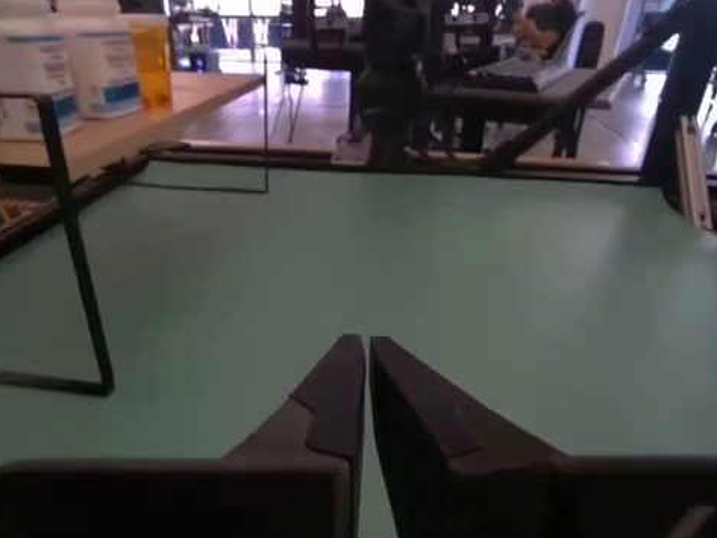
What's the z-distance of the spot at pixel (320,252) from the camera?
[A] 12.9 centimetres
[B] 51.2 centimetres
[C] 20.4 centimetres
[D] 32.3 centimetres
B
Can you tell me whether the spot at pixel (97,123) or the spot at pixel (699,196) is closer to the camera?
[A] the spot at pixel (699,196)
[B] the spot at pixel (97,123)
B
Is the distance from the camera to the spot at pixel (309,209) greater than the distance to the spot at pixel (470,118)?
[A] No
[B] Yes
A
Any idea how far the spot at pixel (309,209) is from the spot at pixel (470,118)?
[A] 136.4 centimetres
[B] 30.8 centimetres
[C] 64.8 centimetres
C
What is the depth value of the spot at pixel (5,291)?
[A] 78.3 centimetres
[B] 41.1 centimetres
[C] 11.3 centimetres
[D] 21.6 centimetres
B
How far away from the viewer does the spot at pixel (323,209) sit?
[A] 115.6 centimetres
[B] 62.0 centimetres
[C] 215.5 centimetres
B
